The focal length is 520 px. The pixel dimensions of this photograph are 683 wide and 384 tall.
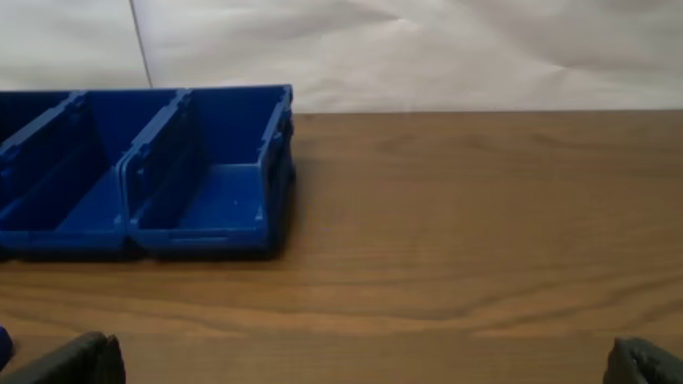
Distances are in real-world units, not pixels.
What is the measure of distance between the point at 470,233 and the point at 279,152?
164 mm

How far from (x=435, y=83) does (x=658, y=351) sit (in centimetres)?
53.3

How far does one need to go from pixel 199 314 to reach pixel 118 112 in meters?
0.242

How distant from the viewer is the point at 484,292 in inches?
13.97

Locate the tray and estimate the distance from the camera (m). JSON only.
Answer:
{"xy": [215, 190], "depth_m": 0.481}

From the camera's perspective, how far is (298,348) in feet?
1.061

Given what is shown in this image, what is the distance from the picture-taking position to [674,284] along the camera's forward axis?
35.0 centimetres

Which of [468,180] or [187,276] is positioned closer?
[187,276]

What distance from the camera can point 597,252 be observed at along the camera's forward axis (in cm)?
38.2

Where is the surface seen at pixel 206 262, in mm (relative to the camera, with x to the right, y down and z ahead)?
(-101, 52, 398)

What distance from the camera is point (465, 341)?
319mm

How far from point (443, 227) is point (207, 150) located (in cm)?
23.8

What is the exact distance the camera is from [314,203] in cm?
46.1

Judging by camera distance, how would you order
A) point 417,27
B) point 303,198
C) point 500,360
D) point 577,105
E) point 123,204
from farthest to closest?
point 577,105, point 417,27, point 303,198, point 123,204, point 500,360

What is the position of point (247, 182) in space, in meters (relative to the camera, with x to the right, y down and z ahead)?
(-0.087, -0.009, 0.492)

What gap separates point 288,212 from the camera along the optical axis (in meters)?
0.450

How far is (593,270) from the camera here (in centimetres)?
36.7

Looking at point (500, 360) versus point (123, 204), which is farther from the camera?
point (123, 204)
